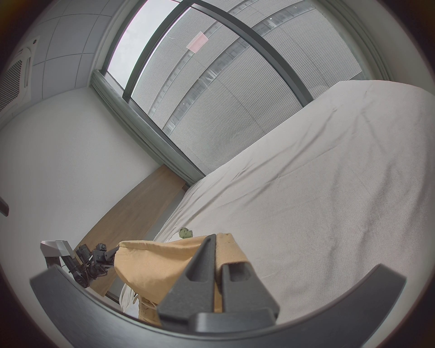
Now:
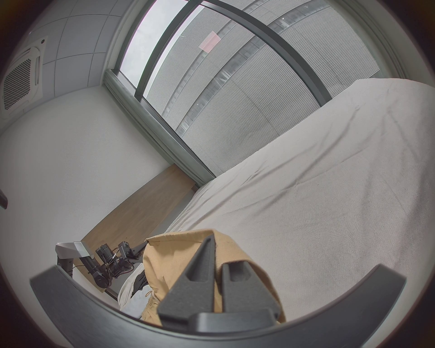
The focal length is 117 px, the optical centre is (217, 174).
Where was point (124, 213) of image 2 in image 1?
[118, 216]
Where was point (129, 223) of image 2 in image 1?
[123, 225]
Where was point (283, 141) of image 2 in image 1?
[267, 140]
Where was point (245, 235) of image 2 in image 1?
[237, 222]
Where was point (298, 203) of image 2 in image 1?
[280, 192]
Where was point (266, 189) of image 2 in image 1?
[253, 183]
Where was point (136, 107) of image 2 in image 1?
[124, 108]
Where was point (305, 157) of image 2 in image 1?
[286, 154]
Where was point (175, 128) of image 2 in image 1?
[162, 128]
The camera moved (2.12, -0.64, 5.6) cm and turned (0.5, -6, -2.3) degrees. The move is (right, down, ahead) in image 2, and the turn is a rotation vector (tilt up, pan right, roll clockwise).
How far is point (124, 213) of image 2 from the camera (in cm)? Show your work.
In image 1: (118, 216)
Lens distortion: too large to triangulate
Depth by eye: about 84.6 cm
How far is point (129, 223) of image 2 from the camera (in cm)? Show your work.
In image 1: (123, 225)
Lens distortion: too large to triangulate
Depth by eye: about 82.9 cm
